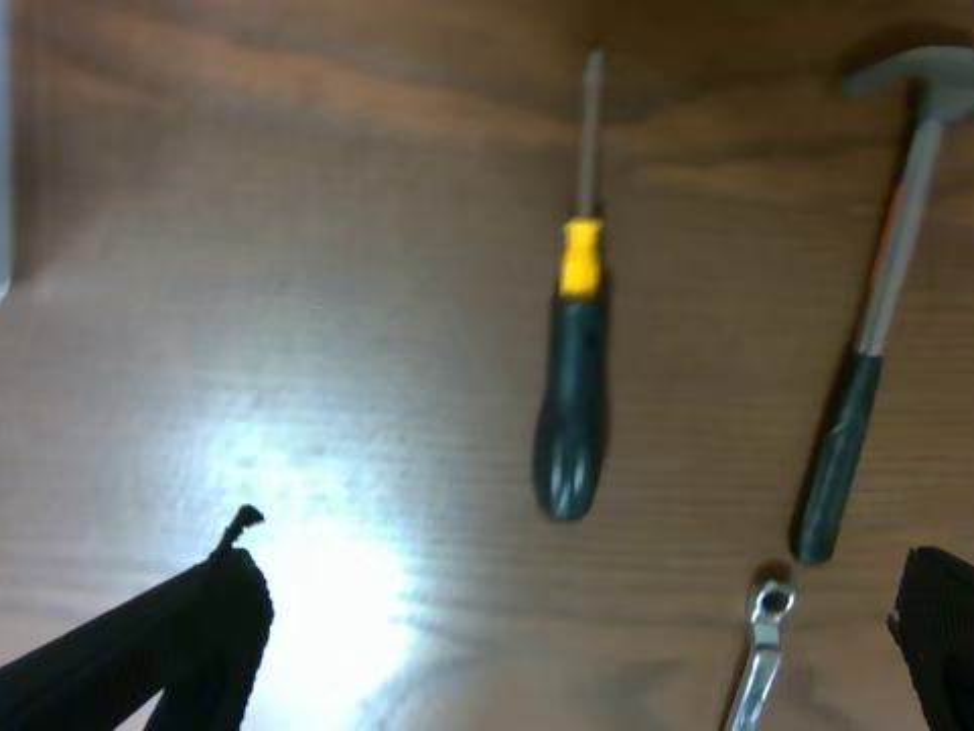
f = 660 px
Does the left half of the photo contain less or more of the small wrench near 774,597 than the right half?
Less

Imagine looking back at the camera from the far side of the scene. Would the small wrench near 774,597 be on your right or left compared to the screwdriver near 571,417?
Left

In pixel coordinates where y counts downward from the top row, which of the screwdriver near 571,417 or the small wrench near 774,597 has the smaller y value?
The screwdriver

